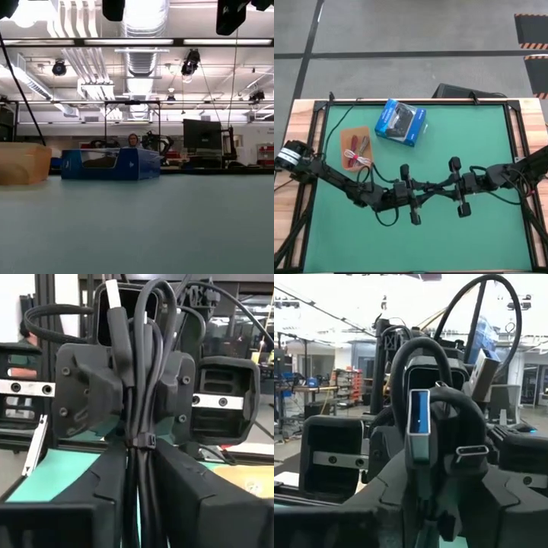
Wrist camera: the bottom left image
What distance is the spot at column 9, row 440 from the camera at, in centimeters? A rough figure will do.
67 centimeters

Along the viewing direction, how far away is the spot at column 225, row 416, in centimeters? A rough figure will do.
17 centimeters

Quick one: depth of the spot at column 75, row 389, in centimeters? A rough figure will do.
14 centimeters

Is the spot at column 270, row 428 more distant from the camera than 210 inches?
Nope

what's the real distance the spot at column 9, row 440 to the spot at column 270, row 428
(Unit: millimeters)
3330 millimeters

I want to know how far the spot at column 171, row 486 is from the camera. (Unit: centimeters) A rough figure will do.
8 centimeters

